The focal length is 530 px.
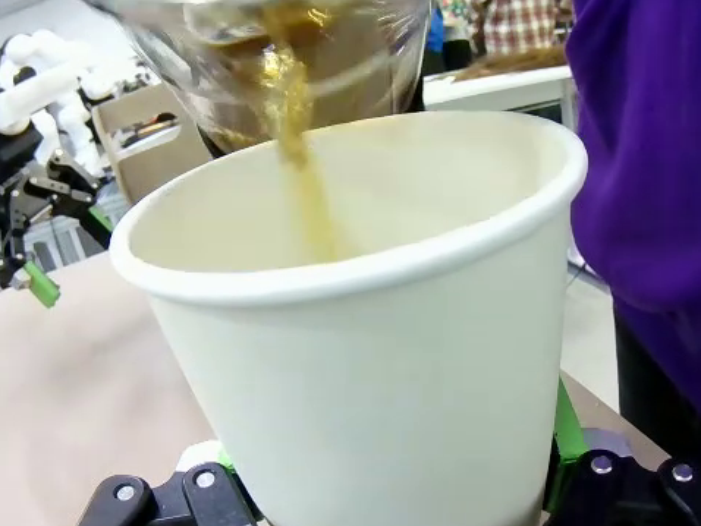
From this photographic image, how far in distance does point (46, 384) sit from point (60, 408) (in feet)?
0.196

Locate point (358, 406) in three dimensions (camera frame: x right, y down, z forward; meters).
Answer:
(0.001, 0.019, 0.068)

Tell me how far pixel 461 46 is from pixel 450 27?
18.1 cm

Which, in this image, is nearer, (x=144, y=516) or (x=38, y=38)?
(x=144, y=516)

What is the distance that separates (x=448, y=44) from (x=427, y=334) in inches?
173.25

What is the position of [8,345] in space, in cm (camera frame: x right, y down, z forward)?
(-41.6, 10.0, 55.1)

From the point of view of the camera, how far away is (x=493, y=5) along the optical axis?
210.0 centimetres

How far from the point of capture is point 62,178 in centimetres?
43.2

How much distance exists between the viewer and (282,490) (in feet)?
0.272

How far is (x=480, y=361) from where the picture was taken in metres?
0.068

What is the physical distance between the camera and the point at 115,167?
1.321 ft

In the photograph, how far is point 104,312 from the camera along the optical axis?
22.54 inches

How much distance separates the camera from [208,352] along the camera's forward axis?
70 millimetres

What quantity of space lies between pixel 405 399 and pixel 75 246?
2.395 m

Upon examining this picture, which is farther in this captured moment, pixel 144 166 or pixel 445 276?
pixel 144 166

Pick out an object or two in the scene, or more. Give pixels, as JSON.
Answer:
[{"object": "amber-brown drink", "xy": [291, 125]}]

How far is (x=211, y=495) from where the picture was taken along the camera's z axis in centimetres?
9.2

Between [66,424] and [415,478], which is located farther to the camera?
[66,424]
